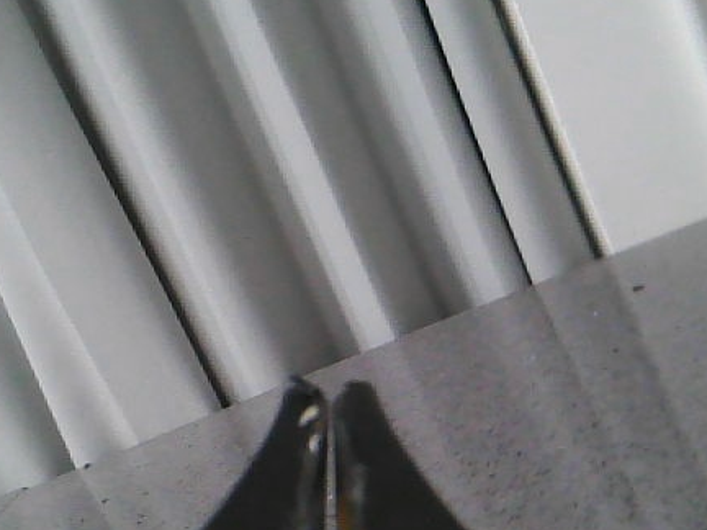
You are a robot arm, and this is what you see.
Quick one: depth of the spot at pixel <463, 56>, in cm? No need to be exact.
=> About 67cm from the camera.
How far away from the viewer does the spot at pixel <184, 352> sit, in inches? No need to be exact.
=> Estimated at 29in.
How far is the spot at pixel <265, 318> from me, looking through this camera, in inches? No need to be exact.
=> 29in, roughly.
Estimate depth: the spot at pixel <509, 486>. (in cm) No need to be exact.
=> The spot at pixel <509, 486> sits about 40cm away.
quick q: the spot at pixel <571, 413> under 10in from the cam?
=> No
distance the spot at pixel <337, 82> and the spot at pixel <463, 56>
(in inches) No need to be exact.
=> I get 4in.
